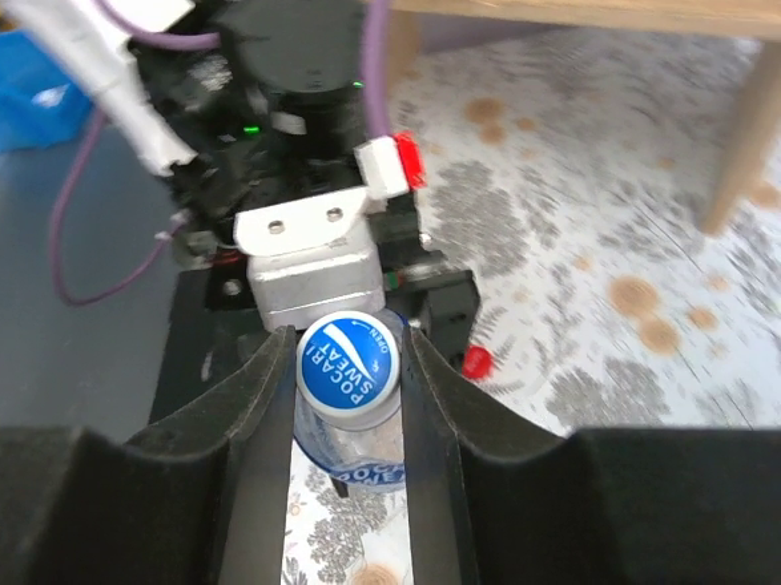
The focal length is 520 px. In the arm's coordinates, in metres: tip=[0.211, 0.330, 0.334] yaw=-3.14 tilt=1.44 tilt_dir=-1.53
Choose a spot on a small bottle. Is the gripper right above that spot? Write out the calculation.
Small bottle: pixel (347, 422)
Where the gripper would land: (451, 506)
Error right in the picture ≈ 0.004 m
Error up in the picture ≈ -0.029 m, after correcting for the viewing angle (in raw pixels, the point is above the landing spot)
Picture right, in the arm's axes = (cos(yaw), sin(yaw)) = (cos(-3.14), sin(-3.14)) = (-1.000, -0.002)
Picture up, in the arm's axes = (-sin(yaw), cos(yaw)) = (0.002, -1.000)
Move = error right × picture right + error up × picture up = 0.004 × (-1.000, -0.002) + (-0.029) × (0.002, -1.000) = (-0.004, 0.029) m
New position = tip + move = (0.211, 0.330) + (-0.004, 0.029) = (0.207, 0.359) m
Length of the move = √((-0.004)² + 0.029²) = 0.029 m
Lined up (within 0.02 m)? 0.029 ≥ 0.02, so no
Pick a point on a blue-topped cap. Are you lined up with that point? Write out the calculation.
Blue-topped cap: pixel (347, 352)
Where the gripper would land: (451, 506)
Error right in the picture ≈ 0.004 m
Error up in the picture ≈ -0.012 m, after correcting for the viewing angle (in raw pixels, the point is above the landing spot)
Picture right, in the arm's axes = (cos(yaw), sin(yaw)) = (cos(-3.14), sin(-3.14)) = (-1.000, -0.002)
Picture up, in the arm's axes = (-sin(yaw), cos(yaw)) = (0.002, -1.000)
Move = error right × picture right + error up × picture up = 0.004 × (-1.000, -0.002) + (-0.012) × (0.002, -1.000) = (-0.004, 0.012) m
New position = tip + move = (0.211, 0.330) + (-0.004, 0.012) = (0.207, 0.342) m
Length of the move = √((-0.004)² + 0.012²) = 0.013 m
Lined up (within 0.02 m)? 0.013 < 0.02, so yes
